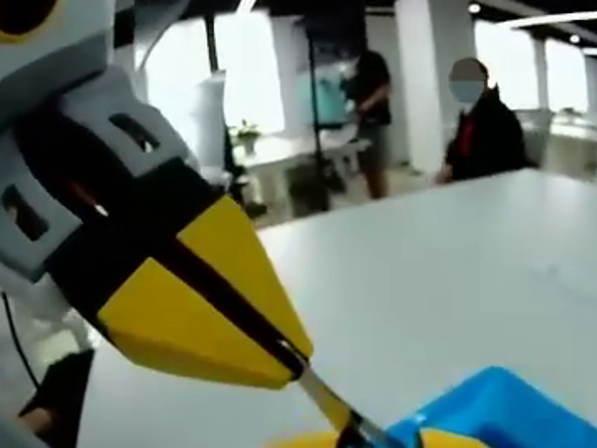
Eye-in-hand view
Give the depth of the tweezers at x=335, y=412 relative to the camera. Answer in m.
0.09 m
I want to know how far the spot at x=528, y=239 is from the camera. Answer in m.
0.49 m
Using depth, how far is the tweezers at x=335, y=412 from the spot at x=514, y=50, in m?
5.03 m
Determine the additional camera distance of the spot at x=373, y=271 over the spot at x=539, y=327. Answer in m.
0.20 m
